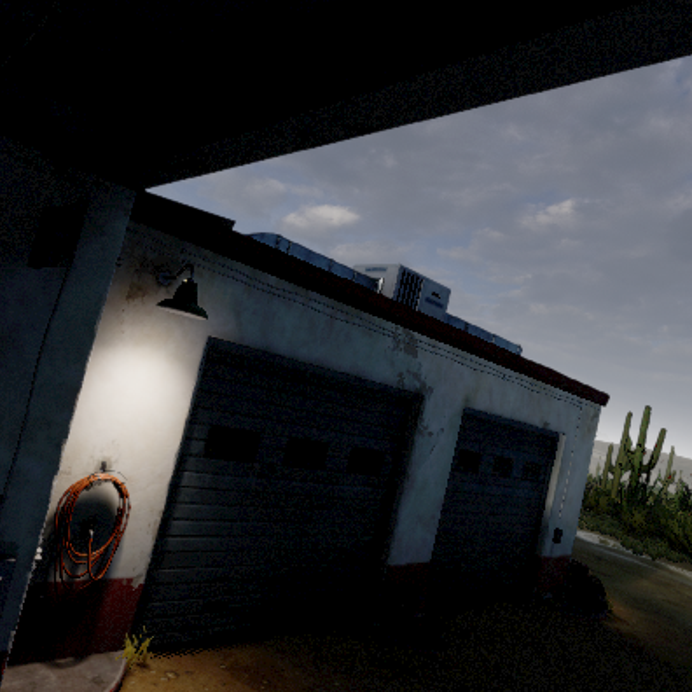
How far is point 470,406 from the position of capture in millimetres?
8757

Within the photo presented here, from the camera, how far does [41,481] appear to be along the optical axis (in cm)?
364

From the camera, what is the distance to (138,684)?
4.93 metres

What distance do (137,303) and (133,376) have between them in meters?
0.66

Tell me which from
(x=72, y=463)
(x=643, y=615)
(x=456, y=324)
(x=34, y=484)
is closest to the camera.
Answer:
(x=34, y=484)

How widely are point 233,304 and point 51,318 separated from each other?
7.19ft

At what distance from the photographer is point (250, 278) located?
18.6 ft

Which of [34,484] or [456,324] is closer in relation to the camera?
[34,484]

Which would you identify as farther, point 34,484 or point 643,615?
point 643,615

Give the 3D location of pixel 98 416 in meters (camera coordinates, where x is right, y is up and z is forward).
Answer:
(-2.16, -0.62, 4.75)

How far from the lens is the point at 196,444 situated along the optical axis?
565cm

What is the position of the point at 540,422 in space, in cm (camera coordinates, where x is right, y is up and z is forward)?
(351, -138, 1038)

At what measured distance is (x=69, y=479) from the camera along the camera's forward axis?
15.2 feet

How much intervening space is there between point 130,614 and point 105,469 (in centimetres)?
146

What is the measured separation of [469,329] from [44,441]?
833 centimetres

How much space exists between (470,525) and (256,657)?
459cm

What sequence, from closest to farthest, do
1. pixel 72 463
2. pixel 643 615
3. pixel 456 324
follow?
1. pixel 72 463
2. pixel 456 324
3. pixel 643 615

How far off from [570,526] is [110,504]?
981 centimetres

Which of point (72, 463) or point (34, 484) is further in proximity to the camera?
point (72, 463)

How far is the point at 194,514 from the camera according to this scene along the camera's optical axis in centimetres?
572

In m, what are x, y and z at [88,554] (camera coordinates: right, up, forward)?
(-2.19, -1.78, 4.64)

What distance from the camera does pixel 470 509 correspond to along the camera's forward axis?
938 cm

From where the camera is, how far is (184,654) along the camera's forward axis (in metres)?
5.69
